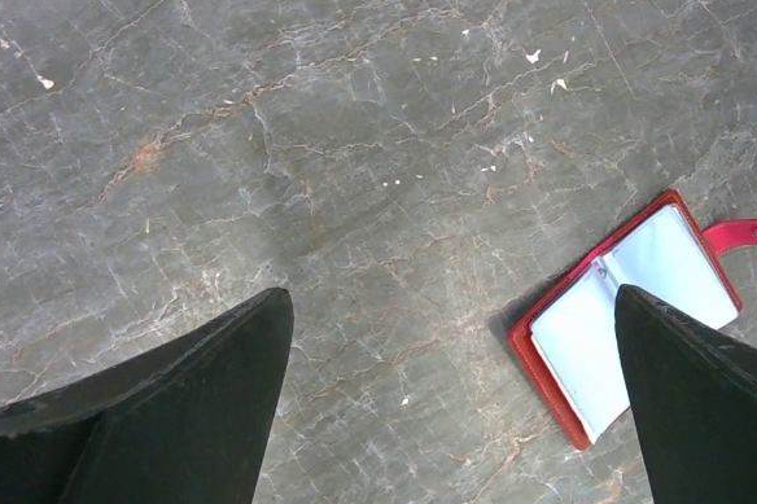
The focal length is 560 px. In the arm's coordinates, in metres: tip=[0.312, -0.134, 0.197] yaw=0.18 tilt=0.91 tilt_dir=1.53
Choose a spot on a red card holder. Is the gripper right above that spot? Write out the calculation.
Red card holder: pixel (730, 235)
Going straight down, the gripper lands at: (366, 257)
Error right in the image ≈ 0.258 m
Error up in the image ≈ 0.011 m
Image right, in the arm's axes = (cos(yaw), sin(yaw)) = (cos(0.18), sin(0.18)) = (0.984, 0.179)
Image up, in the arm's axes = (-sin(yaw), cos(yaw)) = (-0.179, 0.984)
Move = error right · image right + error up · image up = 0.258 · (0.984, 0.179) + 0.011 · (-0.179, 0.984) = (0.252, 0.057) m
Goal = tip + move = (0.312, -0.134) + (0.252, 0.057) = (0.564, -0.077) m
Length of the move = √(0.252² + 0.057²) = 0.258 m
Lined up (within 0.02 m)? 0.258 ≥ 0.02, so no
